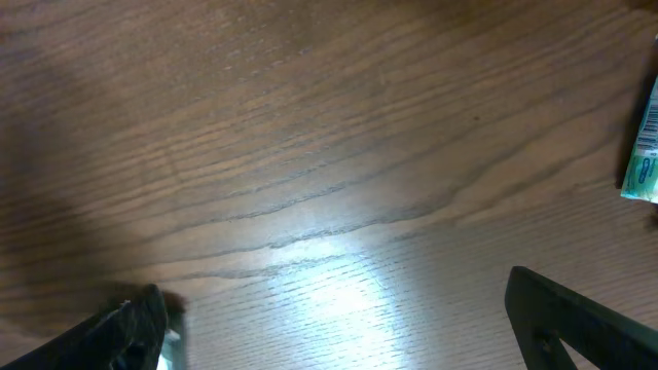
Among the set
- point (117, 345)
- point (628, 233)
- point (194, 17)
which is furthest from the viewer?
point (628, 233)

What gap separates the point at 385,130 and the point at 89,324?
173 mm

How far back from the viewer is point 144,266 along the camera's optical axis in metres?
0.243

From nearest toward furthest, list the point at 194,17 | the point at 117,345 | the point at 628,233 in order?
the point at 117,345
the point at 194,17
the point at 628,233

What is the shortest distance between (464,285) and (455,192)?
69 millimetres

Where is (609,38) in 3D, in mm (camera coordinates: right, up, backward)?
(159, 81, -186)

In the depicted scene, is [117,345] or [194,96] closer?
[117,345]

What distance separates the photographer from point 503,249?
224mm

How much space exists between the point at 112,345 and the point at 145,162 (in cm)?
17.2

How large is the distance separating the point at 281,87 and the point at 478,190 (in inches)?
5.53

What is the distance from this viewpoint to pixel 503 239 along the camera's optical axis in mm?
222

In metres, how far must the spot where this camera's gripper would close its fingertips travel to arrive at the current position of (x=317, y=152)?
0.130

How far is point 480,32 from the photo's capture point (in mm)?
189

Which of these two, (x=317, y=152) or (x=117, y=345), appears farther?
(x=317, y=152)

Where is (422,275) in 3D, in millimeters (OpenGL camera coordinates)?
(67, -65, -233)

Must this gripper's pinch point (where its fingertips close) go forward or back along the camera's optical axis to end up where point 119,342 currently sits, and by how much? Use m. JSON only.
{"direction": "back", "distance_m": 0.019}

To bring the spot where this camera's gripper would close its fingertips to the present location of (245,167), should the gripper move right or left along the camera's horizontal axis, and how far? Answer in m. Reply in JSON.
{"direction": "left", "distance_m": 0.053}

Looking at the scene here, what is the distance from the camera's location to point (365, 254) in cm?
23.0

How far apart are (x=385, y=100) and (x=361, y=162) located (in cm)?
4.1

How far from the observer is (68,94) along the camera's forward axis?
21.1 centimetres

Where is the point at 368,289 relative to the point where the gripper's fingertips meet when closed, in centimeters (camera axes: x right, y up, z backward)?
(3.1, -4.1, -14.3)

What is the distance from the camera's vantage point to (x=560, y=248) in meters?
0.221

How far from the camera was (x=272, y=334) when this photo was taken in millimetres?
253

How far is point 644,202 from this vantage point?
0.210 meters

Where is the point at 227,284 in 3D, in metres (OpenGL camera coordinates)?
(-0.072, -0.074, -0.243)

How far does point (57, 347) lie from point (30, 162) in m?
0.227
